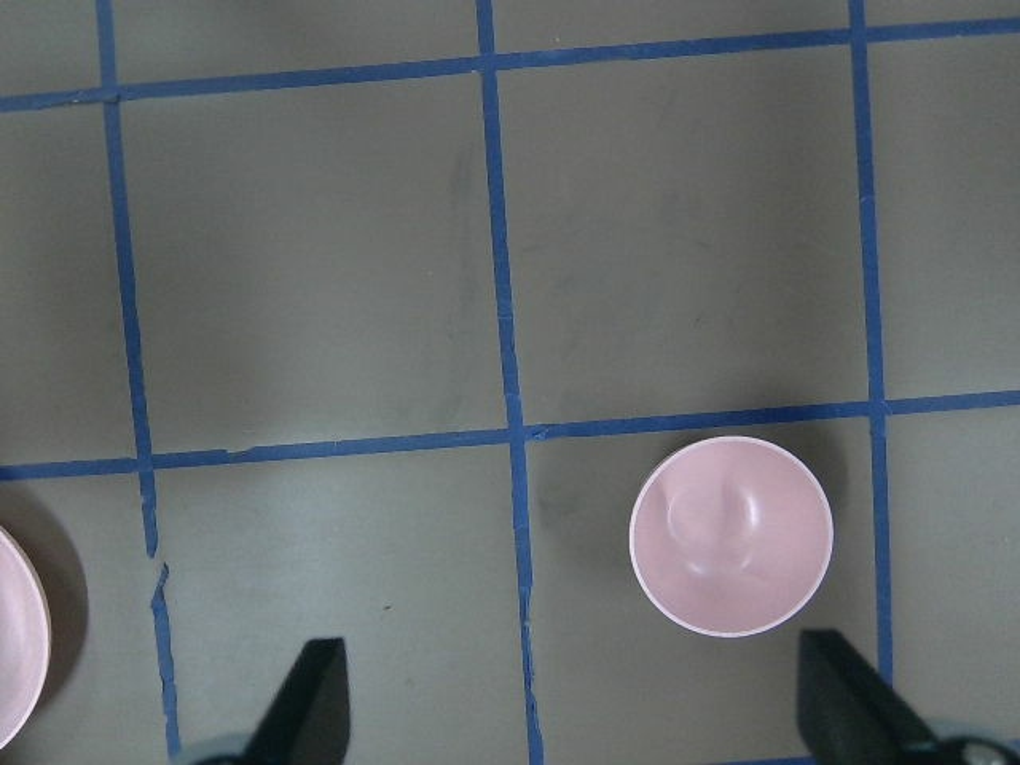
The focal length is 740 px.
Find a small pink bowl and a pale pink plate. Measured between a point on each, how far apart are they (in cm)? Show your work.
Small pink bowl: at (730, 521), depth ≈ 48.1 cm
Pale pink plate: at (23, 601), depth ≈ 47.9 cm
Offset in the image plane ≈ 46.3 cm
Depth offset = 48.1 − 47.9 = 0.2 cm
Distance = √(offset in the image plane² + depth offset²) = √(46.3² + 0.2²) = 46.3 cm
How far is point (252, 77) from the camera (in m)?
0.468
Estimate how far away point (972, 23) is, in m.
0.464
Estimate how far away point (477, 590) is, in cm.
48.8
